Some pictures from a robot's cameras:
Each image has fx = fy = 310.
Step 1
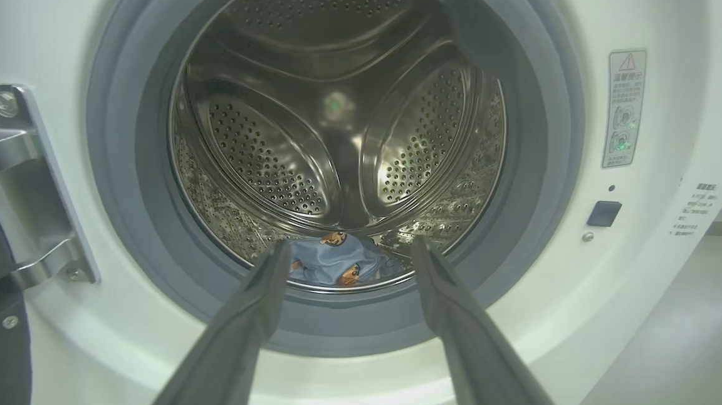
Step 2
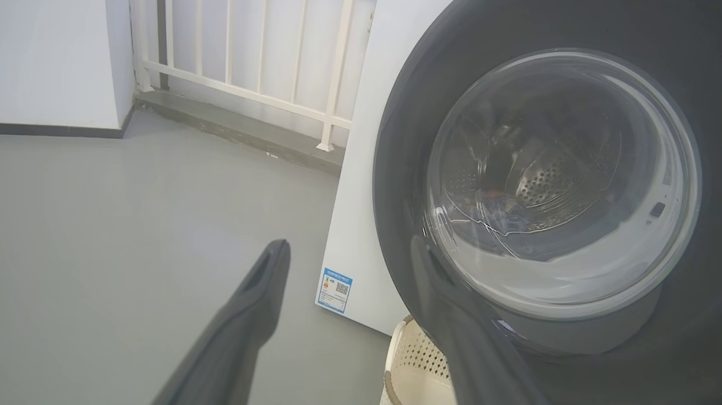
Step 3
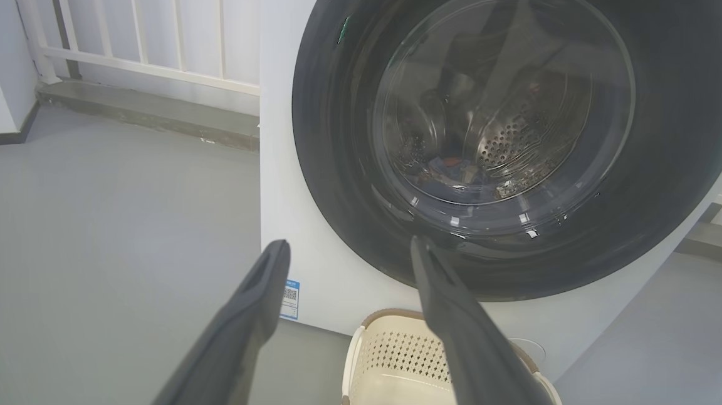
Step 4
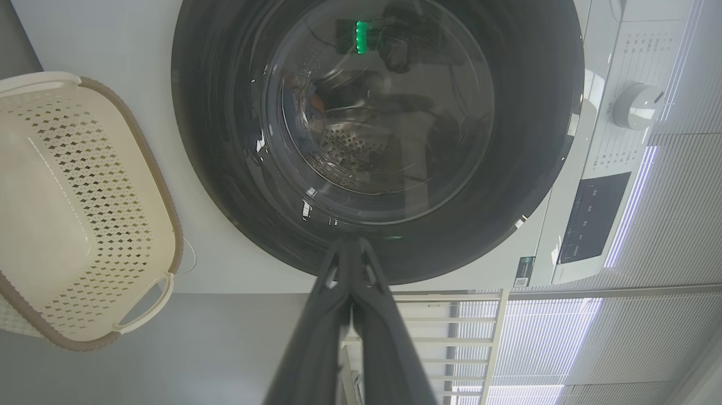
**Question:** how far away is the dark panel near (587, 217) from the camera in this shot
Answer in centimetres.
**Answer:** 45.6

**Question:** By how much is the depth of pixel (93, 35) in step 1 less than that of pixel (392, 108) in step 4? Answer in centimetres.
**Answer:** 26.1

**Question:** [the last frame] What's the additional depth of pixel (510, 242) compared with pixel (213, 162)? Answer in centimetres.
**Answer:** 6.9

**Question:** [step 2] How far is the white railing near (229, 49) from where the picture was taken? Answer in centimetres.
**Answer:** 141.4

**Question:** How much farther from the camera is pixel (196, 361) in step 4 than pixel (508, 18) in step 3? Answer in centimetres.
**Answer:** 37.8

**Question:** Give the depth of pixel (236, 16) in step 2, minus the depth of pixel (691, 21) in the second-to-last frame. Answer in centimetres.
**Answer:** 108.7

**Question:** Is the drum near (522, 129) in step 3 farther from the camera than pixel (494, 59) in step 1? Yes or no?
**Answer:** yes

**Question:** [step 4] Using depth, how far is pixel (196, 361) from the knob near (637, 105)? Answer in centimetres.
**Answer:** 95.9

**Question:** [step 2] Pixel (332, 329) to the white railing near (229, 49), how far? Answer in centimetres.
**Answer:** 135.4

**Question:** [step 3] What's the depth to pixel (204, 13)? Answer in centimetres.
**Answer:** 113.5

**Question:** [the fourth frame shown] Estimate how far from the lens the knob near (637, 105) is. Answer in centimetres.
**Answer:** 37.0

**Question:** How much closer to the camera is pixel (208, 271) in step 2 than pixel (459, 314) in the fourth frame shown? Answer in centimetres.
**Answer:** 109.0

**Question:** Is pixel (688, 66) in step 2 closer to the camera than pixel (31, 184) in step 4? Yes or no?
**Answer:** yes

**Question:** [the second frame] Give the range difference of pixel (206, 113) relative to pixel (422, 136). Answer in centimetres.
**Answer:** 108.1

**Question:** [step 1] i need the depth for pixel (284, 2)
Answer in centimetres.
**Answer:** 45.5

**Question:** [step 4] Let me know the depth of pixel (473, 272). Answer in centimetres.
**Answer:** 51.1

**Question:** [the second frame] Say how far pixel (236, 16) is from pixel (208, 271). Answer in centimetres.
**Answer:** 117.7

